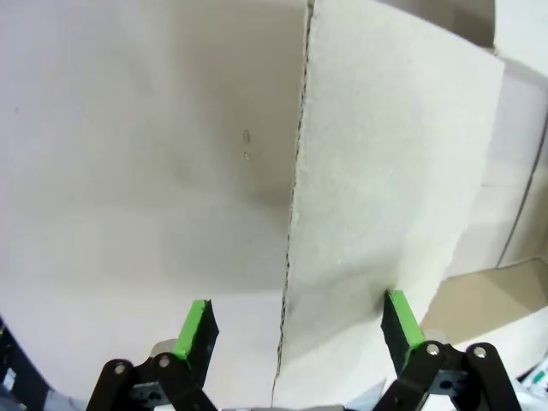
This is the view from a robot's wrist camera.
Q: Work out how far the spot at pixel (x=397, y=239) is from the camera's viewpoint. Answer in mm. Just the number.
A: 124
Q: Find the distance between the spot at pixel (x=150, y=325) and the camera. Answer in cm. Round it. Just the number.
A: 31
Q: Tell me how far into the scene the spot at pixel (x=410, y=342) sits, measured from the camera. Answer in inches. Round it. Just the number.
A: 4
